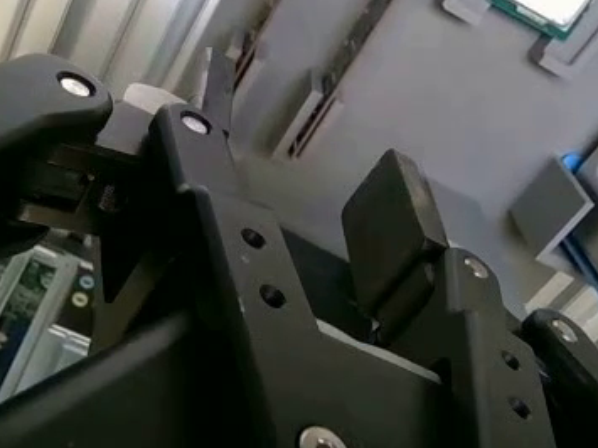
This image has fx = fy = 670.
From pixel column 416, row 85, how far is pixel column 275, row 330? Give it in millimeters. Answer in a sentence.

Pixel column 275, row 330 lies at a distance from pixel column 416, row 85 of about 220 millimeters.

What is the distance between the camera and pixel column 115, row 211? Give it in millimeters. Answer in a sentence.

The camera depth at pixel column 115, row 211 is 109 millimeters.

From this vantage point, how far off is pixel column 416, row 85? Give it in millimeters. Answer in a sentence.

From the lens, pixel column 416, row 85 is about 277 millimeters away.

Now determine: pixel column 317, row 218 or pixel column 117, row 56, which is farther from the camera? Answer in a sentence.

Between pixel column 317, row 218 and pixel column 117, row 56, the greater distance from the camera belongs to pixel column 317, row 218.

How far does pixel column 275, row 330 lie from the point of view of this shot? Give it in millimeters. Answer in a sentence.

The depth of pixel column 275, row 330 is 76 millimeters.

